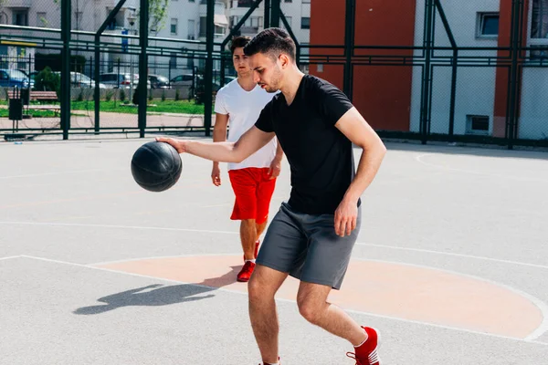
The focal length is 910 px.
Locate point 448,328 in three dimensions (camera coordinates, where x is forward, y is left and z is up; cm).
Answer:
(629, -121, -101)

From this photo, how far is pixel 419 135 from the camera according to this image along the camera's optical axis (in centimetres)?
2798

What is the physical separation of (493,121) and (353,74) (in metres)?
5.27

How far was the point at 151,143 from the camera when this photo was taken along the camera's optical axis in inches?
227

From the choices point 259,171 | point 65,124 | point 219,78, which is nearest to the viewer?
point 259,171

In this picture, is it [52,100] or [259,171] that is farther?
[52,100]

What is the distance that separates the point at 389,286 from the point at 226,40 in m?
21.4

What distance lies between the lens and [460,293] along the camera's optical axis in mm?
7434

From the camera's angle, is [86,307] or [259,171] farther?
[259,171]

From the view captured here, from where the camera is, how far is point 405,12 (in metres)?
30.6

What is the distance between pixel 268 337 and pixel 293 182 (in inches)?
34.0

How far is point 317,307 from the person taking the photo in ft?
15.6

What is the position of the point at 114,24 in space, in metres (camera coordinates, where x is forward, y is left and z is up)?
(49.41, 8.65, 8.60)

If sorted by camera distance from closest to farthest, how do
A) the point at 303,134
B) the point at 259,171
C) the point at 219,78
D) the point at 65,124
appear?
the point at 303,134 < the point at 259,171 < the point at 65,124 < the point at 219,78

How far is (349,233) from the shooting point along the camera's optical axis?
4.74 m

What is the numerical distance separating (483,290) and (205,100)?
69.0ft

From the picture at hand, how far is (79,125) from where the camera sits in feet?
92.7

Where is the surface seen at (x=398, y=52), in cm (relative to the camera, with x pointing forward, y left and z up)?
(3050, -417, 436)

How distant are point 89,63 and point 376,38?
32.4 feet

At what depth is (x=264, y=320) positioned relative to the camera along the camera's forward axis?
16.1 feet

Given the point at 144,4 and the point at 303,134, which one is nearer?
the point at 303,134

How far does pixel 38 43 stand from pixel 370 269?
53.0ft

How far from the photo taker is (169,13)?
70750mm
